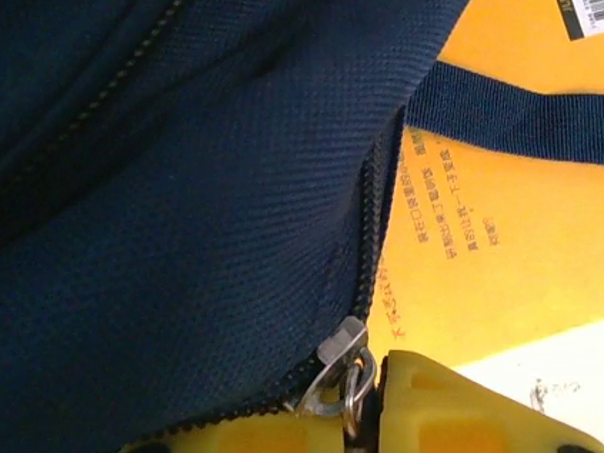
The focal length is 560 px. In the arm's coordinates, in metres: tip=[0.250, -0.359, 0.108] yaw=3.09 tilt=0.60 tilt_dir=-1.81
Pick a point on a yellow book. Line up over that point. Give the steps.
Yellow book: pixel (513, 250)
Going straight down, the gripper lands at: (331, 328)
Error right in the picture ≈ 0.056 m
Error up in the picture ≈ 0.024 m
Picture right, in the arm's axes = (cos(yaw), sin(yaw)) = (cos(3.09), sin(3.09)) = (-0.999, 0.052)
Picture up, in the arm's axes = (-sin(yaw), cos(yaw)) = (-0.052, -0.999)
Move = error right * picture right + error up * picture up = 0.056 * (-0.999, 0.052) + 0.024 * (-0.052, -0.999) = (-0.057, -0.021) m
Goal = tip + move = (0.250, -0.359) + (-0.057, -0.021) = (0.193, -0.380) m
Distance to move = sqrt((-0.057)^2 + (-0.021)^2) = 0.061 m
Lined up to begin with (within 0.02 m)? 0.061 >= 0.02, so no
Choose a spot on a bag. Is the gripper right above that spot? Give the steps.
Bag: pixel (179, 36)
Going straight down, the gripper lands at: (331, 328)
Error right in the picture ≈ -0.037 m
Error up in the picture ≈ 0.067 m
Picture right, in the arm's axes = (cos(yaw), sin(yaw)) = (cos(3.09), sin(3.09)) = (-0.999, 0.052)
Picture up, in the arm's axes = (-sin(yaw), cos(yaw)) = (-0.052, -0.999)
Move = error right * picture right + error up * picture up = -0.037 * (-0.999, 0.052) + 0.067 * (-0.052, -0.999) = (0.033, -0.069) m
Goal = tip + move = (0.250, -0.359) + (0.033, -0.069) = (0.283, -0.428) m
Distance to move = sqrt(0.033^2 + (-0.069)^2) = 0.076 m
Lined up (within 0.02 m)? 0.076 >= 0.02, so no
